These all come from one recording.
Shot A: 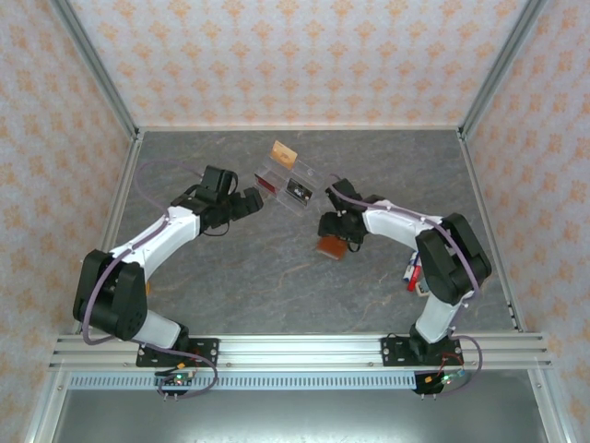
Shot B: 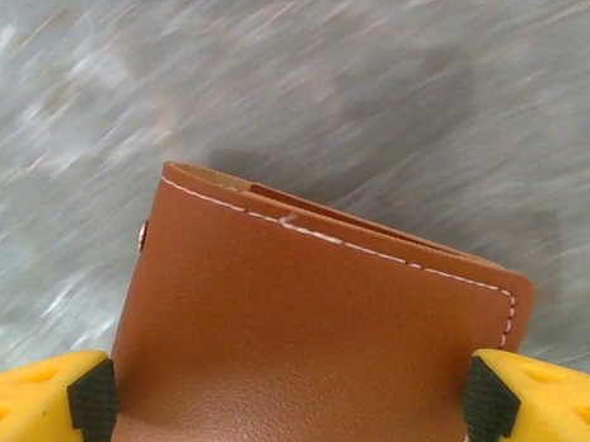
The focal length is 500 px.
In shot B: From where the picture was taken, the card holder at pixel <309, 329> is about 0.09m away.
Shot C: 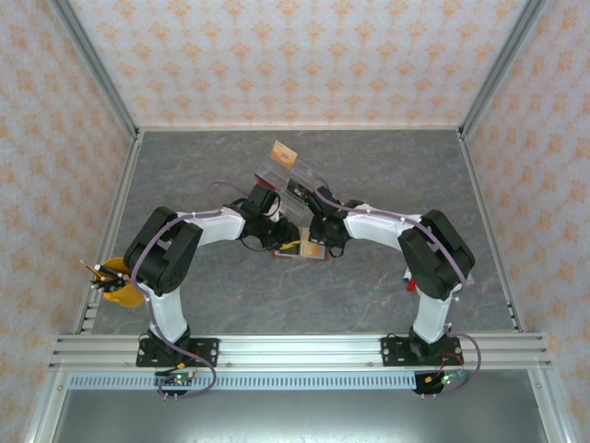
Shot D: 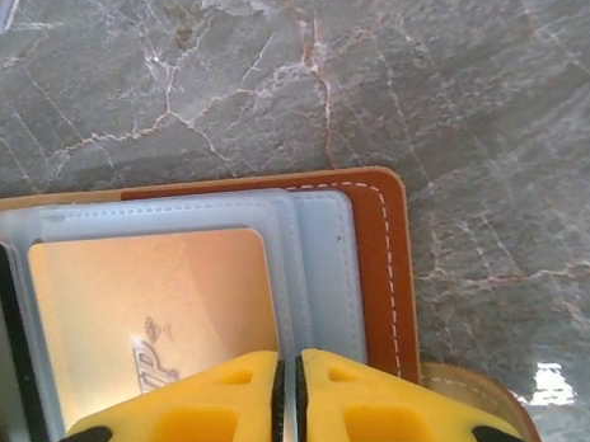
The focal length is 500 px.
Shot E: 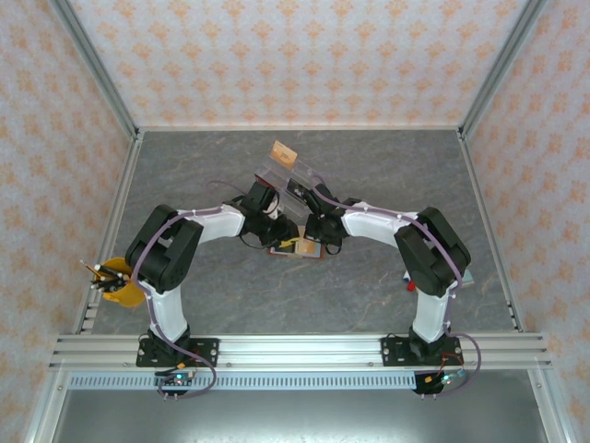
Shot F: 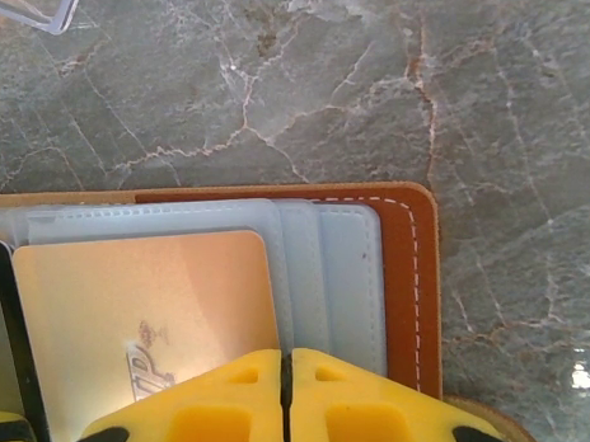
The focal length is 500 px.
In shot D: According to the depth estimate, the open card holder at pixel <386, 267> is 0.09m from the camera.
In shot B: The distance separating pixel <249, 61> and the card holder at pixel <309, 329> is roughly 0.06m.
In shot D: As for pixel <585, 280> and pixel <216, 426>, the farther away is pixel <585, 280>.
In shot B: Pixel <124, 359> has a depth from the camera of 0.10m.
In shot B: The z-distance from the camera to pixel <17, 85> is 0.12m.
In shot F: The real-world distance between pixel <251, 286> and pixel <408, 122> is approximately 0.04m.
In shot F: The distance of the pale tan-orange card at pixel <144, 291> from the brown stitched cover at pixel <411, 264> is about 0.05m.
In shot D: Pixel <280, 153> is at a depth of 0.10m.
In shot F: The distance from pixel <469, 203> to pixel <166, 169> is 0.06m.
